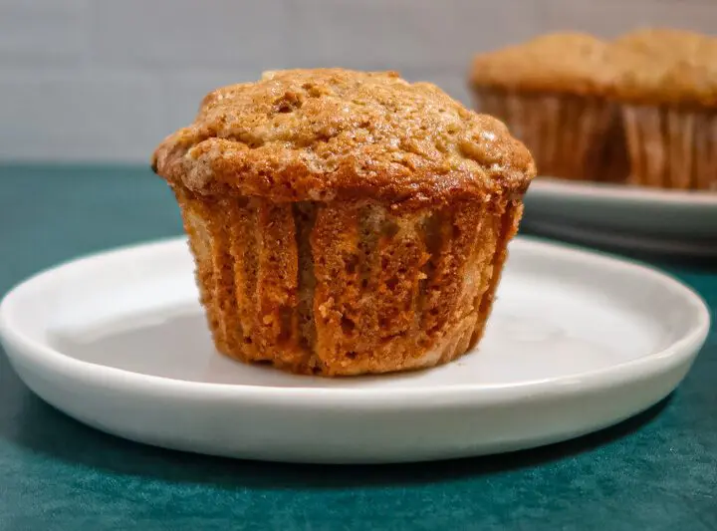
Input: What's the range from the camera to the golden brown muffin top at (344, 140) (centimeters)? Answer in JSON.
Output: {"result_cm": 26.6}
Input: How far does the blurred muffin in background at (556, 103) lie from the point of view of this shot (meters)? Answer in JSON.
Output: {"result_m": 0.514}
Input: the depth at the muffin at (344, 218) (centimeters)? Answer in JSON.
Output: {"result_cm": 26.8}
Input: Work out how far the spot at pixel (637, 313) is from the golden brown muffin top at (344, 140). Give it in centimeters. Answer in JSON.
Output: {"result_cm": 9.4}
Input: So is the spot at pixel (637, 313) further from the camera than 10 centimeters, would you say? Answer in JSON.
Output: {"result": true}
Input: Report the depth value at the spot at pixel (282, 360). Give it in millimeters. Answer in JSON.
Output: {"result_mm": 282}
